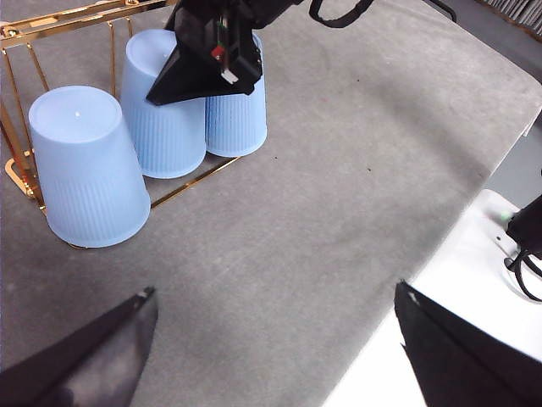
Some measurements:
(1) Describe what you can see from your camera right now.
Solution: Three light blue ribbed cups stand upside down by a gold wire rack on a grey surface, with a black gripper-like device reaching in over them. Two dark fingers stick up from the bottom of the view, and a white surface with another black object on it is at the right.
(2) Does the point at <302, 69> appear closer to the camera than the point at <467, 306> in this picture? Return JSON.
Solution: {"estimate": false}
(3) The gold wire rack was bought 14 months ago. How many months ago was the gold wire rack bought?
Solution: The gold wire rack was bought 14 months ago.
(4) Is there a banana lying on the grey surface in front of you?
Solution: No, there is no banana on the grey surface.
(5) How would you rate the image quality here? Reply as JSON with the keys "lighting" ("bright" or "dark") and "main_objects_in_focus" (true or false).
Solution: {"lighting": "bright", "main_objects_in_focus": true}
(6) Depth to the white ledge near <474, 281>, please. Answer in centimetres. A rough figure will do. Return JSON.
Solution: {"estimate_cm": 45}
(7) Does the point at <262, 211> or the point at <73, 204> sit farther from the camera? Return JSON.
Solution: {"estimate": "point at <262, 211>"}
